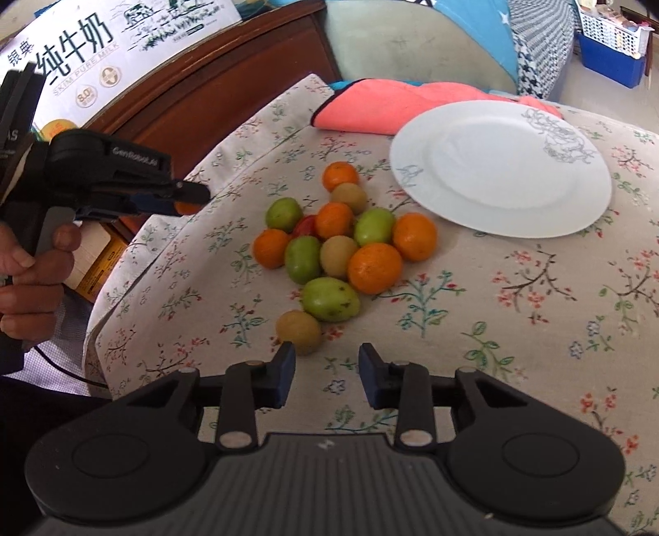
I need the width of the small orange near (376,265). around 3.5 cm
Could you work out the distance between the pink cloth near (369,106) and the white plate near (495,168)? around 16.9 cm
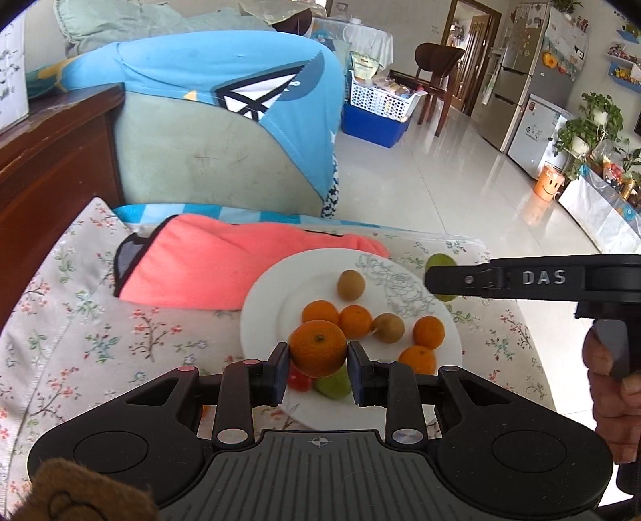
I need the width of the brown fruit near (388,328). around 3.0 cm
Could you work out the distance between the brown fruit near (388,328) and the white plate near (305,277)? around 9.8 cm
